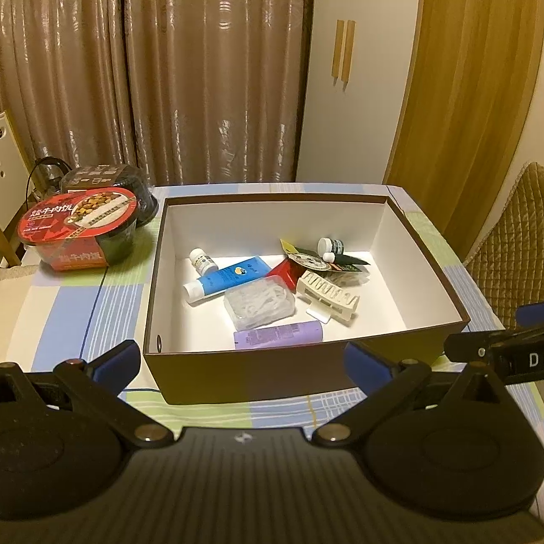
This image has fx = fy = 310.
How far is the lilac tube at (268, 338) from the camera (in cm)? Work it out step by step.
Physical size ≈ 11.1 cm
Edges: (235, 344), (322, 330)
Size in pixels = √((322 − 235)² + (344 − 330)²) = 88 px
Depth = focal length × physical size ÷ size in pixels = 310 × 11.1 ÷ 88 = 39.1 cm
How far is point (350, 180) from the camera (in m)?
0.949
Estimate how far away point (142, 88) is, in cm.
119.8
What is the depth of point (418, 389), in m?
0.076
